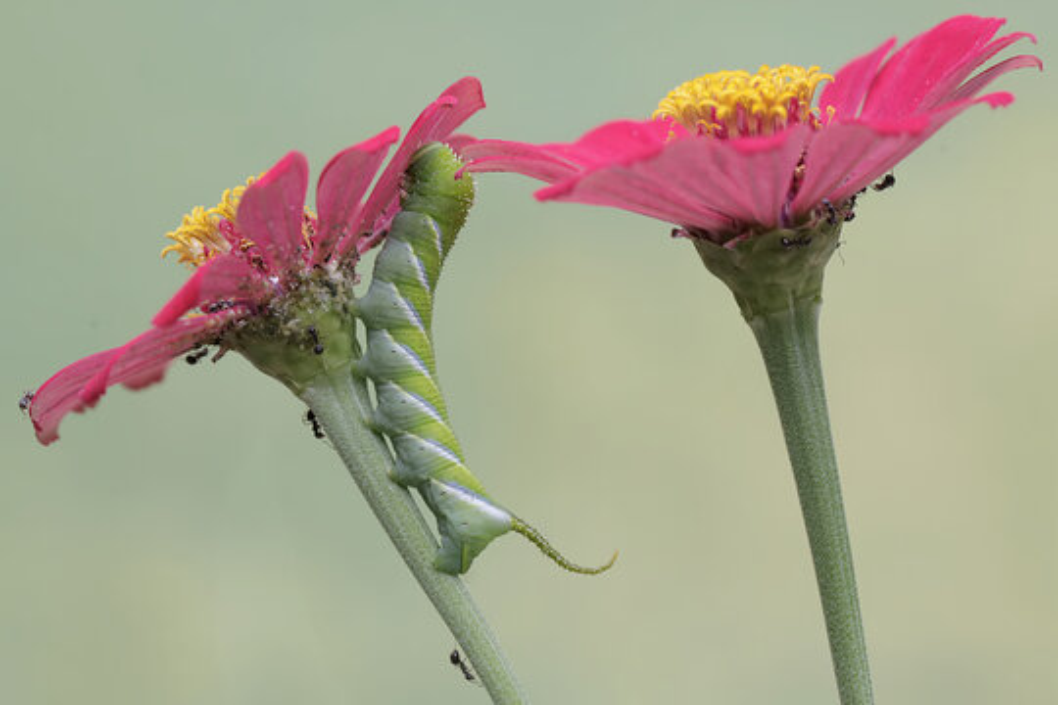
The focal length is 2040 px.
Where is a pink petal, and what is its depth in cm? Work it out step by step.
Pixel: (686, 177)
Endpoints: (537, 192), (792, 177)
Size in pixels = √((792 - 537)² + (192 - 177)²) = 255 px
Actual size ≈ 2.8 cm
Depth = focal length · actual size / size in pixels = 2040 · 2.8 / 255 = 22.4 cm
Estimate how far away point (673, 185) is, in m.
0.225
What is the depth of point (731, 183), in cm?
22.8
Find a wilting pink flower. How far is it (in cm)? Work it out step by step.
Pixel: (767, 134)
Endpoints: (473, 169), (1037, 63)
Size in pixels = √((1037 - 473)² + (169 - 63)²) = 574 px
Actual size ≈ 6.7 cm
Depth = focal length · actual size / size in pixels = 2040 · 6.7 / 574 = 23.8 cm
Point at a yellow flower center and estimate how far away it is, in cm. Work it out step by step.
Pixel: (745, 102)
Endpoints: (655, 112), (831, 79)
Size in pixels = √((831 - 655)² + (112 - 79)²) = 179 px
Actual size ≈ 2.2 cm
Depth = focal length · actual size / size in pixels = 2040 · 2.2 / 179 = 25.1 cm
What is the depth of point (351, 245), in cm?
25.7
